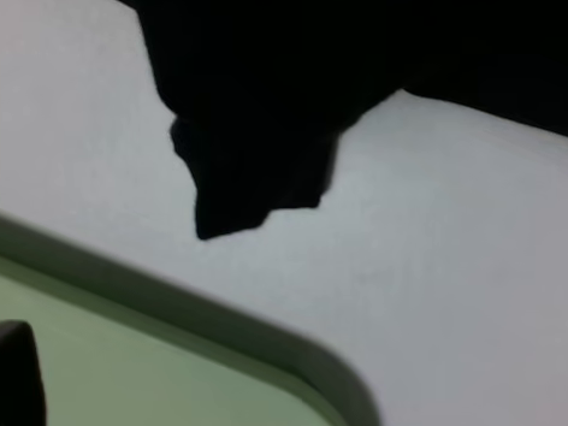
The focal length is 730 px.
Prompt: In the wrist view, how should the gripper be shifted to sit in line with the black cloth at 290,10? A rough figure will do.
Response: Left: 1 centimetre and up: 5 centimetres

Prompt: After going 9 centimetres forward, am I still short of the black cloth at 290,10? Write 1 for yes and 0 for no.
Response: 0

